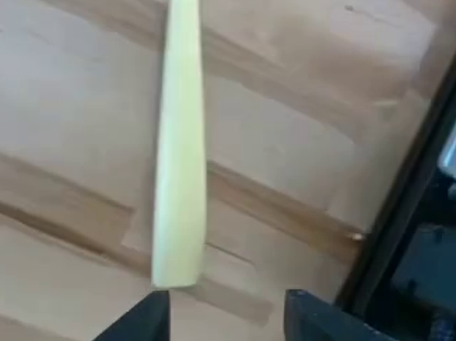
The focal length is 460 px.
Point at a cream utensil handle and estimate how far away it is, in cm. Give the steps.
Pixel: (178, 225)
Opposite edges: (159, 136), (203, 138)
Size in pixels = √((203 - 159)² + (138 - 136)²) = 44 px
Actual size ≈ 1.7 cm
Depth = focal length × actual size / size in pixels = 460 × 1.7 / 44 = 17.8 cm
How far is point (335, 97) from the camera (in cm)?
18.0
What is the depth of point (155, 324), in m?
0.084
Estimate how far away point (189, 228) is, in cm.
17.7
